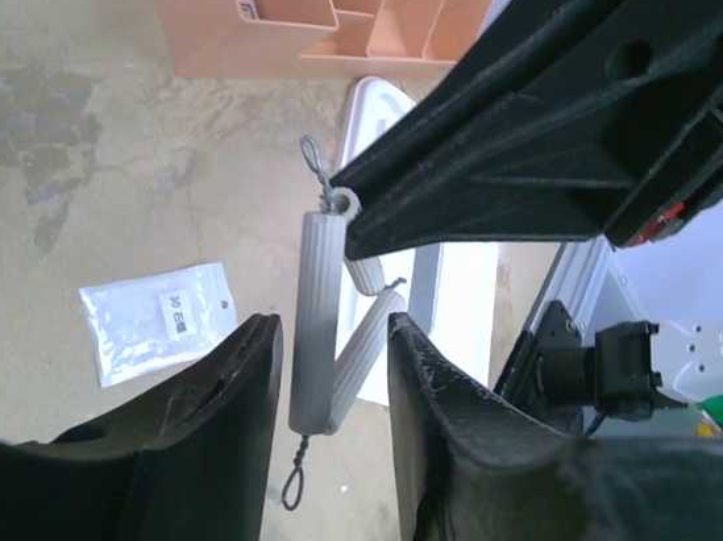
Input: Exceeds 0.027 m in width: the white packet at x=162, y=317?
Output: yes
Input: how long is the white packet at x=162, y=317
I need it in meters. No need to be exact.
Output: 0.09
